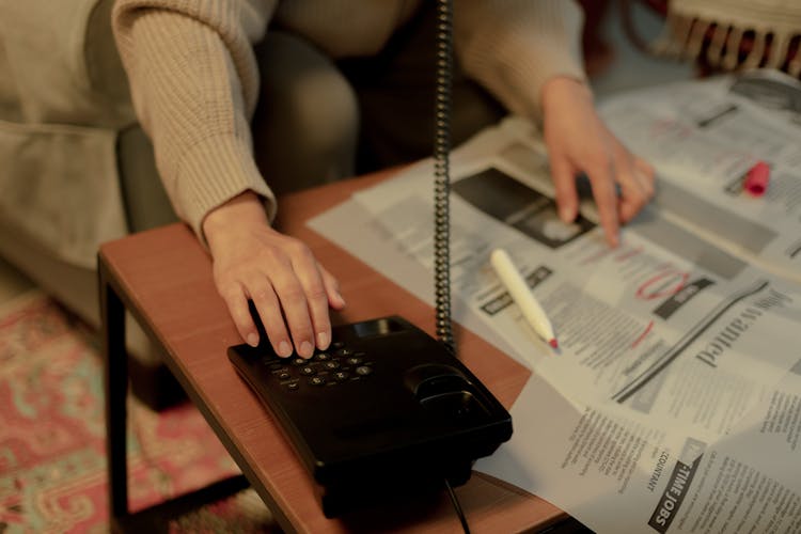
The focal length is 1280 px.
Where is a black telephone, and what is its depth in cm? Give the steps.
Location: (378, 412)
Endpoints: (237, 370), (508, 438)
Apparent span = √((508 − 237)² + (438 − 370)²) = 279 px
True span ≈ 19.8 cm
Distance = focal length × true span ÷ apparent span = 1280 × 19.8 ÷ 279 = 90.8 cm
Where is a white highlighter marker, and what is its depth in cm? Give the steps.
Location: (522, 296)
Endpoints: (493, 250), (556, 347)
Apparent span = √((556 − 493)² + (347 − 250)²) = 116 px
True span ≈ 9.9 cm
Distance = focal length × true span ÷ apparent span = 1280 × 9.9 ÷ 116 = 109.2 cm
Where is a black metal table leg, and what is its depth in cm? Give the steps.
Location: (115, 397)
Endpoints: (100, 263), (115, 528)
Apparent span = √((115 − 100)² + (528 − 263)²) = 265 px
True span ≈ 25.5 cm
Distance = focal length × true span ÷ apparent span = 1280 × 25.5 ÷ 265 = 123.2 cm
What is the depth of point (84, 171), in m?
1.383
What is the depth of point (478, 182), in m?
1.285
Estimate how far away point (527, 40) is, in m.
1.406
